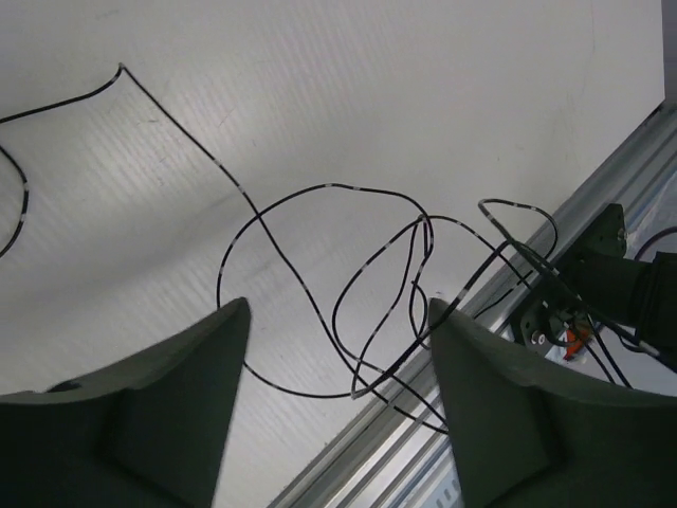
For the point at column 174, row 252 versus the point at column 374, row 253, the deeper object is the point at column 374, row 253.
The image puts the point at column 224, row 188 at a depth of 20.7 cm.
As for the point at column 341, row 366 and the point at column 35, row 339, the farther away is the point at column 341, row 366.
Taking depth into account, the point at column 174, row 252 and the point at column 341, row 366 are 13.1 cm apart.
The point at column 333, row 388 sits 27.2 cm from the camera.
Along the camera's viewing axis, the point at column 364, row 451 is 30.2 cm out.
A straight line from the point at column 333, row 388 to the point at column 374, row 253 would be 9.3 cm long.
